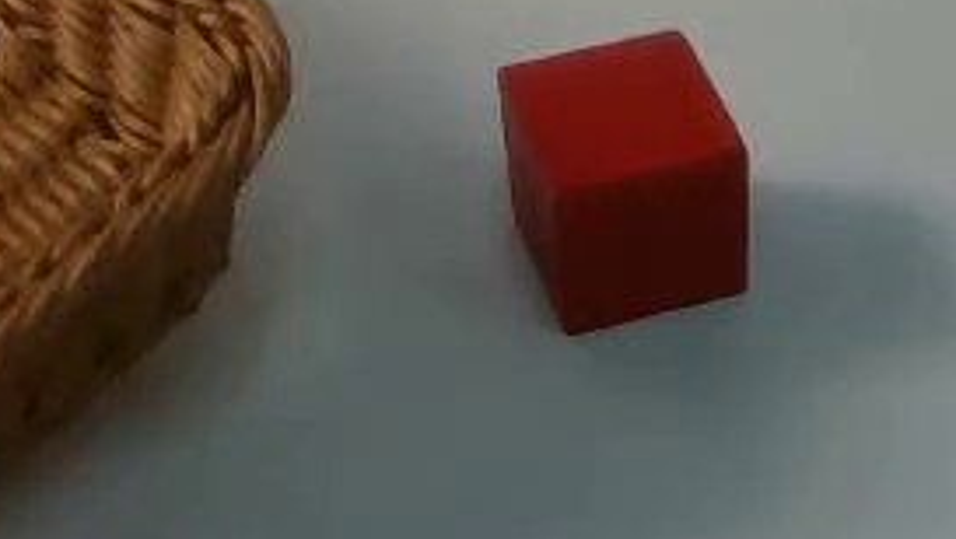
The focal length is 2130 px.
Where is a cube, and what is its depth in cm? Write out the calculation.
Pixel: (632, 166)
Endpoints: (599, 45), (660, 311)
Size in pixels = √((660 − 599)² + (311 − 45)²) = 273 px
Real size ≈ 6.8 cm
Distance from the camera = focal length × real size ÷ size in pixels = 2130 × 6.8 ÷ 273 = 53.1 cm
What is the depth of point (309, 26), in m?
0.62
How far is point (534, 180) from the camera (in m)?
0.52
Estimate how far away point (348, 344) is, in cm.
53.5
